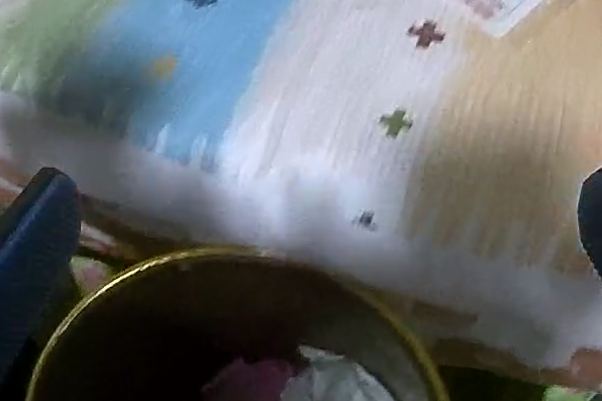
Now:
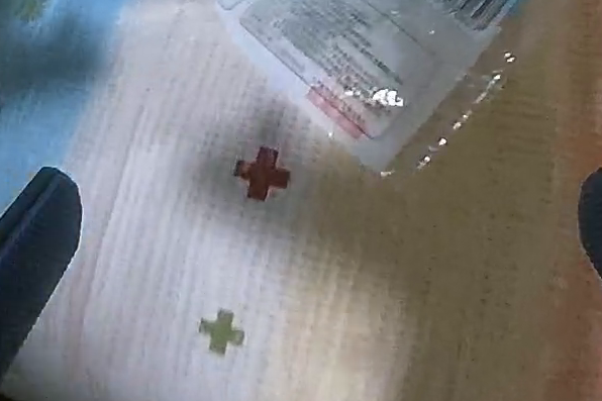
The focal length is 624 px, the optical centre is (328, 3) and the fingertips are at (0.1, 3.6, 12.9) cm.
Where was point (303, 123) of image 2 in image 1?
[453, 9]
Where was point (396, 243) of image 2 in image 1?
[510, 78]
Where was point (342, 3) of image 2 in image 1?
out of view
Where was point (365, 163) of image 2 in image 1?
[491, 32]
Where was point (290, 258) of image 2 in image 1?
[444, 81]
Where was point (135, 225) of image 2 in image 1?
[336, 59]
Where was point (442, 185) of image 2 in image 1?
[538, 48]
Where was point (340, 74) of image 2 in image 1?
out of view
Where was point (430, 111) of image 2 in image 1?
[530, 9]
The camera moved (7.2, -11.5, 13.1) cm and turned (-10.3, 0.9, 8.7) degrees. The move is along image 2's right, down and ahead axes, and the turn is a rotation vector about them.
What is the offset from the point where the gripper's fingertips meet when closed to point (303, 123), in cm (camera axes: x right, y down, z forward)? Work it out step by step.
In image 1: (453, 9)
Lens distortion: small
Without the rotation = (453, 9) rotated by (10.3, -0.9, -8.7) degrees = (436, -122)
Shift in y = -122 - 123 = -245 px
Pixels from centre = -122 - 3 = -125 px
Depth = (focal length * move down - pixels from centre * move ahead) / shift = (624 * (-11.5) - (-125) * 13.1) / (-245) = (-7176 - (-1637.5)) / (-245) = -5538.5 / (-245) = 22.6 cm
Right of the camera = (x - centre x) * depth / focal length = (303 - 328) * 22.6 / 624 = -0.9 cm
Down from the camera = (y - centre y) * depth / focal length = (123 - 3) * 22.6 / 624 = 4.3 cm
From the fingertips = (right, down, depth) - fingertips = (-0.9, 4.3, 22.6) - (0.1, 3.6, 12.9) = (-1.0, 0.7, 9.7) cm
Is that point where the fingertips would close? no
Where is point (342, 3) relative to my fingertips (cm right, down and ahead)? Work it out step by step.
In image 1: out of view, so can't triangulate
Depth by eye ≈ 24.5 cm
Right of the camera = (x - centre x) * depth / focal length = (342 - 328) * 24.5 / 624 = 0.5 cm
Down from the camera = (y - centre y) * depth / focal length = (3 - 3) * 24.5 / 624 = 0.0 cm
From the fingertips = (right, down, depth) - fingertips = (0.5, 0.0, 24.5) - (0.1, 3.6, 12.9) = (0.4, -3.6, 11.6) cm
Is that point where the fingertips would close? no
